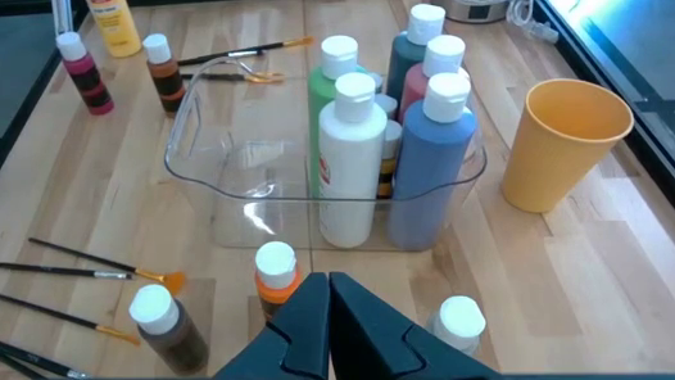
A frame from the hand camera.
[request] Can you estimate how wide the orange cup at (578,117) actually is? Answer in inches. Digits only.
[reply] 3.0
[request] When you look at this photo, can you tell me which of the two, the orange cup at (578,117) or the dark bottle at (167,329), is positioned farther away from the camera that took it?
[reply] orange cup
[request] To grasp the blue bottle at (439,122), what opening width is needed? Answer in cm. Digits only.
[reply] 4.3
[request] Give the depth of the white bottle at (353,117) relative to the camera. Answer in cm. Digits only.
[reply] 28.0
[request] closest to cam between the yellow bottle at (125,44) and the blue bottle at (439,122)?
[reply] blue bottle
